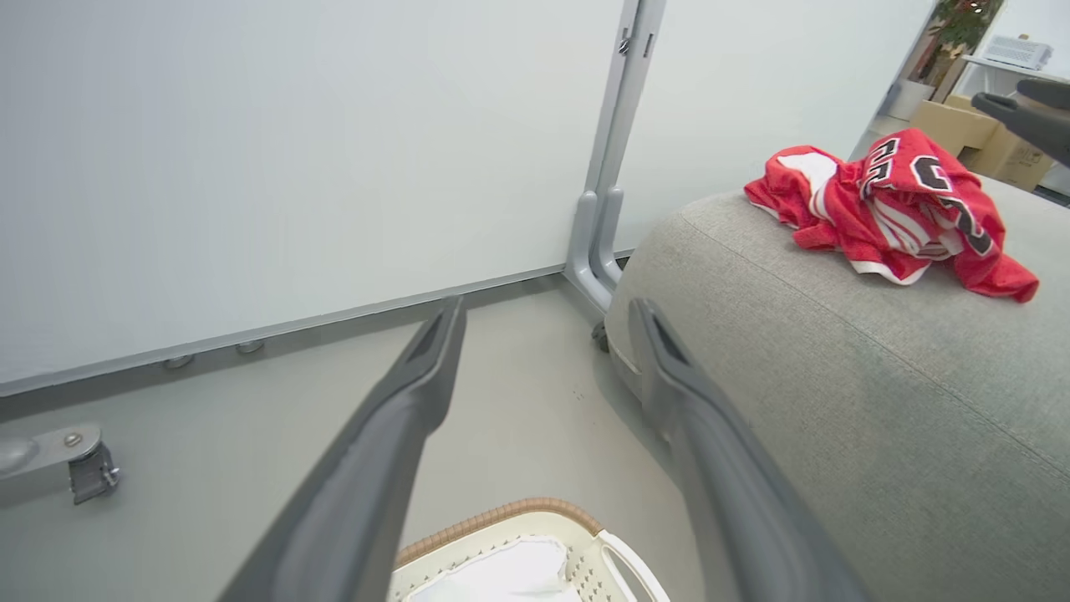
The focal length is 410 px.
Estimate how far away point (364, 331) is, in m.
0.701
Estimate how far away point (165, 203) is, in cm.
42.9
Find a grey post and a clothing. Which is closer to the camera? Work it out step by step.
Grey post: at (606, 165), depth ≈ 74.3 cm
Clothing: at (895, 209), depth ≈ 36.6 cm
Comparison: 36.6 < 74.3
Closer: clothing
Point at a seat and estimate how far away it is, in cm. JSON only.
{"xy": [837, 377], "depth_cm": 35.4}
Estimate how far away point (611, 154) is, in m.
0.735
